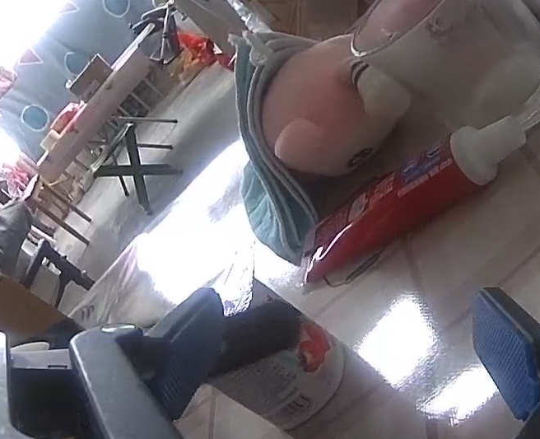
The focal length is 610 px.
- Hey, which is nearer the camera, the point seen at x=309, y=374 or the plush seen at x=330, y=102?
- The point seen at x=309, y=374.
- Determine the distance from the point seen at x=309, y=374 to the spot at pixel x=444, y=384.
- Approx. 0.06 metres.
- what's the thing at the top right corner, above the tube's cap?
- a clear glass or plastic container
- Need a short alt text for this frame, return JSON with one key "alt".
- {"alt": "Tilted view from a gripper over a shiny tiled surface with a red tube, a pink stuffed toy and a labelled container"}
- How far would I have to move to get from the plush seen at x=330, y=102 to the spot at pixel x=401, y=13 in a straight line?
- Approx. 0.06 metres.
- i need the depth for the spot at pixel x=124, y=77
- Approx. 2.62 metres.
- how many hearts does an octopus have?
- three
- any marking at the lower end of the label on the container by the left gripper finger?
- Yes, there's a barcode printed on it.
